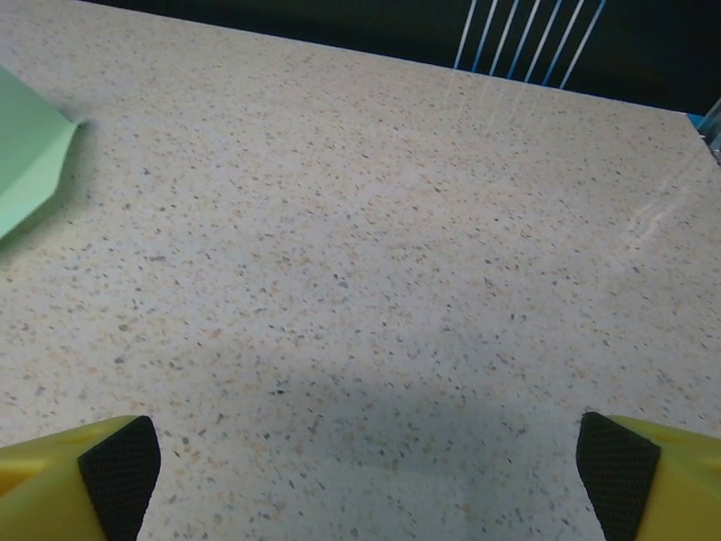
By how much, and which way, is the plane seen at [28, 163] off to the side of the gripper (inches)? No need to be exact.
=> 8 to the left
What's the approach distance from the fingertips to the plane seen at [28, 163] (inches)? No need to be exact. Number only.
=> 8
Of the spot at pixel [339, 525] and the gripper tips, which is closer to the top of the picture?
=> the gripper tips
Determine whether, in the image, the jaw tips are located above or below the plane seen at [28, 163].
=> below
